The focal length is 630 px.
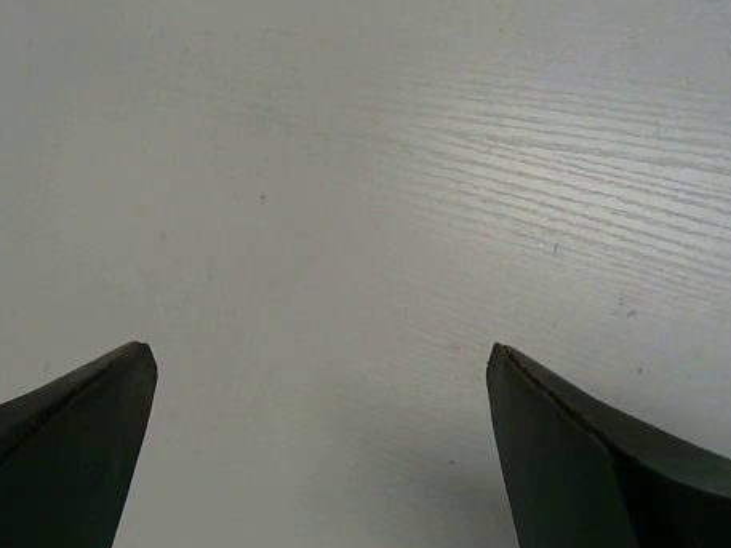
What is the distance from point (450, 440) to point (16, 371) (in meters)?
0.293

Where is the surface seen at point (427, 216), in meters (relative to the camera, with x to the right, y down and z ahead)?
(0.029, -0.027, 0.295)

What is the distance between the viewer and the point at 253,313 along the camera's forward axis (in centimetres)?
33.0

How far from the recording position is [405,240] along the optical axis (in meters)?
0.299

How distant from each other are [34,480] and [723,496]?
0.299 feet

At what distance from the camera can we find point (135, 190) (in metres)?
0.368

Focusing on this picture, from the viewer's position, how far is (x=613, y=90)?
0.266m

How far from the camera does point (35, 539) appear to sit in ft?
0.300

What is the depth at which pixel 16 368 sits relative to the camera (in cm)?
40.1

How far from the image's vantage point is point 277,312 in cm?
32.4

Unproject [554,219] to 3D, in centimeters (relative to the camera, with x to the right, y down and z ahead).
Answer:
(8.1, -2.3, 27.2)

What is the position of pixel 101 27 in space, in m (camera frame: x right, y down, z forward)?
(-0.164, -0.153, 0.385)

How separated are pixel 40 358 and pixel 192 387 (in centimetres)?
12.3

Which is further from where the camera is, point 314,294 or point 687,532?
point 314,294

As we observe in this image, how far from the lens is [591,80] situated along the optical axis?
0.884ft

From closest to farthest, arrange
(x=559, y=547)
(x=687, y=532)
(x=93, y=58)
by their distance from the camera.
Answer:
(x=687, y=532) < (x=559, y=547) < (x=93, y=58)

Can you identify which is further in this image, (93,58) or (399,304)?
(93,58)

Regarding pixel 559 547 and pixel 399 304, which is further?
pixel 399 304

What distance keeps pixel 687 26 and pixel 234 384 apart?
0.874ft

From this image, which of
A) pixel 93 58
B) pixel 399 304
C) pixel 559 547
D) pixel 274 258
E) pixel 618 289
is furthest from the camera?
pixel 93 58

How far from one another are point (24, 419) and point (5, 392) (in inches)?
14.50

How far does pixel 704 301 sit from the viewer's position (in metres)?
0.248

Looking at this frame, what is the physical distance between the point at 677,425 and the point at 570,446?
0.589 feet
